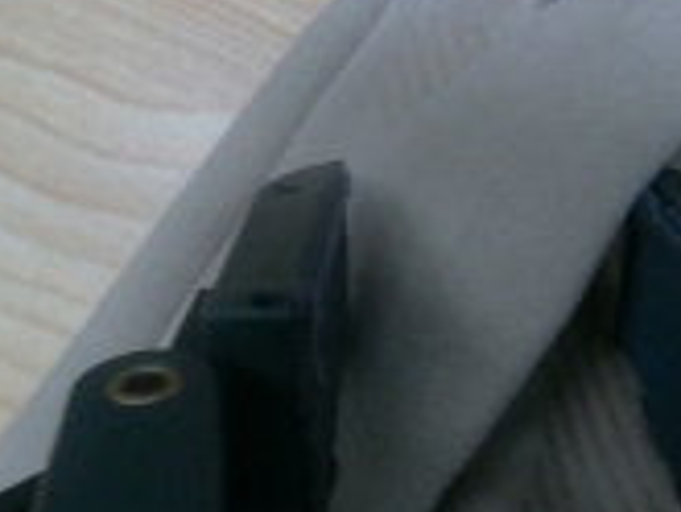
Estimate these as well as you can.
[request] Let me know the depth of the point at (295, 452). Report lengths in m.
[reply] 0.072 m
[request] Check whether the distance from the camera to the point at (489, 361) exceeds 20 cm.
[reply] no
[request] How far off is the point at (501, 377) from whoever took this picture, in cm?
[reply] 8.7 cm
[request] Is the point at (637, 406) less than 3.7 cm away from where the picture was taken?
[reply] no
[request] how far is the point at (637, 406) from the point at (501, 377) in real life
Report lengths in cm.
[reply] 1.5 cm
